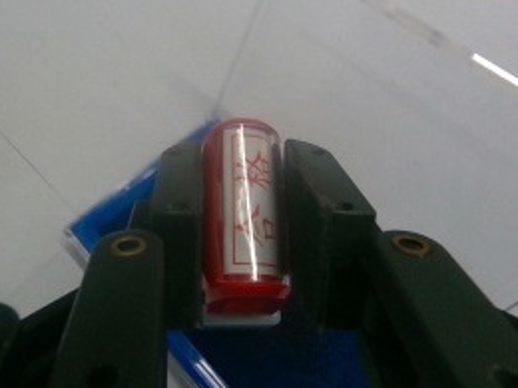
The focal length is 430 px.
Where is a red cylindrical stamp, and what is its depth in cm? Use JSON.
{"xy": [248, 287], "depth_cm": 8.9}
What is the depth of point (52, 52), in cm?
24.9
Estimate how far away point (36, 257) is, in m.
0.187
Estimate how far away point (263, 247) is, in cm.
9.2
